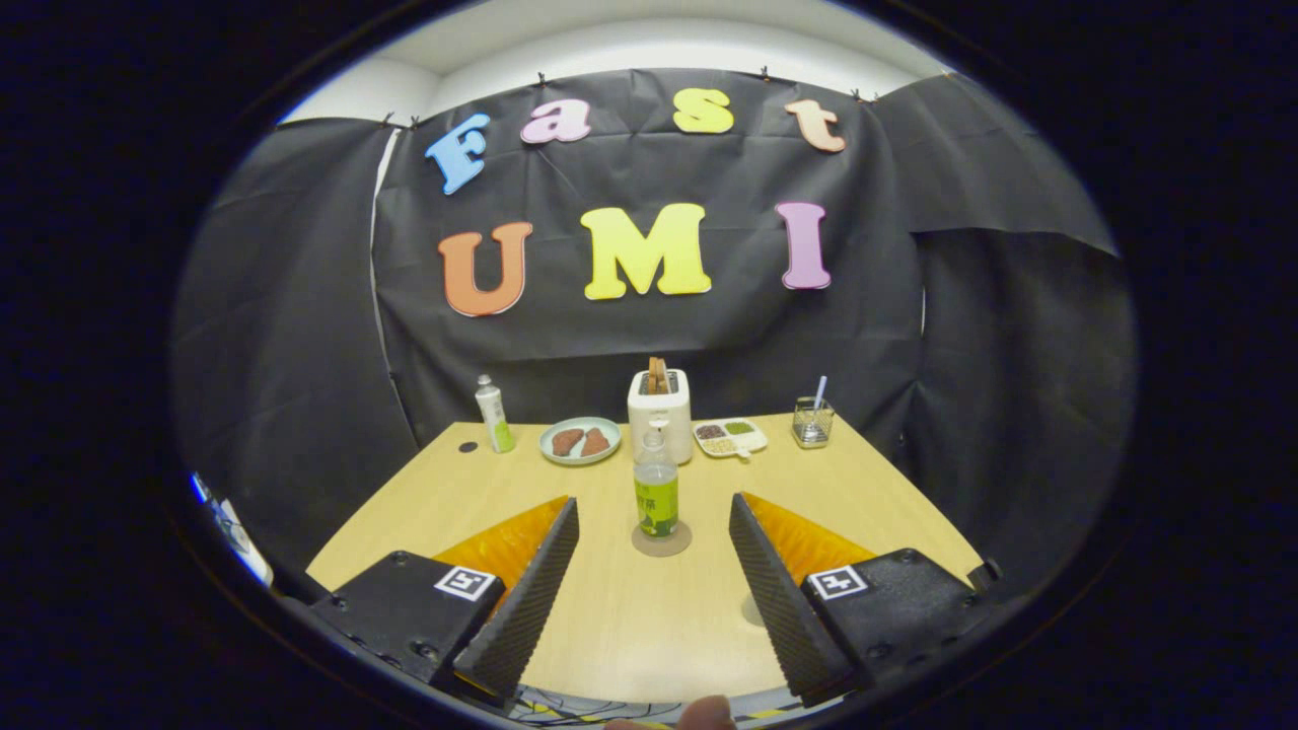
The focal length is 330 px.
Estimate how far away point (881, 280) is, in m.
0.788
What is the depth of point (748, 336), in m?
0.874
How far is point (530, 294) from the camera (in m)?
0.838
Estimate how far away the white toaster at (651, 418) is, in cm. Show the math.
Real size ≈ 11.3 cm
Opposite edges: (629, 420), (689, 415)
Size in the image = √((689 − 629)² + (420 − 415)²) = 60 px
Distance from the camera = focal length × real size / size in the image = 330 × 11.3 / 60 = 62.2 cm
